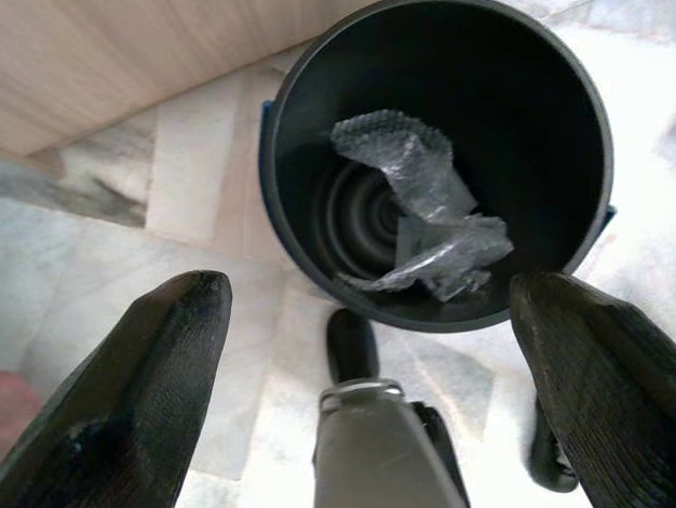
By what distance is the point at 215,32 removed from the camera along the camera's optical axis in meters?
0.506

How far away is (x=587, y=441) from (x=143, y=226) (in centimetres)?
68.7

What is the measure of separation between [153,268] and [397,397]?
0.446 meters

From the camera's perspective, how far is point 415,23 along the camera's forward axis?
1.273 feet

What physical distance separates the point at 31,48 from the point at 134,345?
19.03 inches

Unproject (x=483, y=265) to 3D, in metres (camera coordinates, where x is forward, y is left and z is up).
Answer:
(0.458, -0.151, -0.012)

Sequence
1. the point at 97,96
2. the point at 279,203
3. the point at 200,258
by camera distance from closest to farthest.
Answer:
the point at 279,203 → the point at 97,96 → the point at 200,258

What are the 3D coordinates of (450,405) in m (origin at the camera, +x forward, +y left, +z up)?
(0.621, -0.160, -0.215)

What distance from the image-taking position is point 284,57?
0.654m

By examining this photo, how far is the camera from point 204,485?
24.26 inches

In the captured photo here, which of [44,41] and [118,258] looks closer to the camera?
[44,41]

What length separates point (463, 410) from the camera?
2.036 ft

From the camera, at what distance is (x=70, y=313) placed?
660 mm

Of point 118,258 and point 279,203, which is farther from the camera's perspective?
point 118,258

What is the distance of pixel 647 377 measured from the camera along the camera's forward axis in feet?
0.198

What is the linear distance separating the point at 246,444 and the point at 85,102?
1.629 ft

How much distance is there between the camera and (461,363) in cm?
62.7
